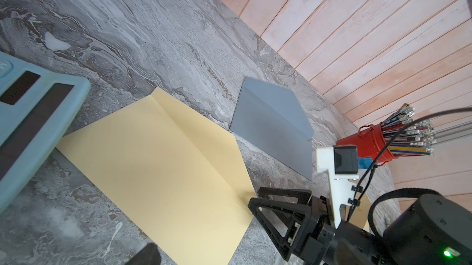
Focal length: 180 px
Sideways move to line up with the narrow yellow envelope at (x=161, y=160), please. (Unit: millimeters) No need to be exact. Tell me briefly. Best guess: 105 millimeters to the left.
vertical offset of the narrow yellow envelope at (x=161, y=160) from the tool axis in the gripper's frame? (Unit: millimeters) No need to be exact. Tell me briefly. Move 21 millimeters down.
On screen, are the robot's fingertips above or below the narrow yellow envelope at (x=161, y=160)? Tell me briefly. In the photo, the robot's fingertips are below the narrow yellow envelope at (x=161, y=160).
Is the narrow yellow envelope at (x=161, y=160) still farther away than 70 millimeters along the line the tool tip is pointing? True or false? true
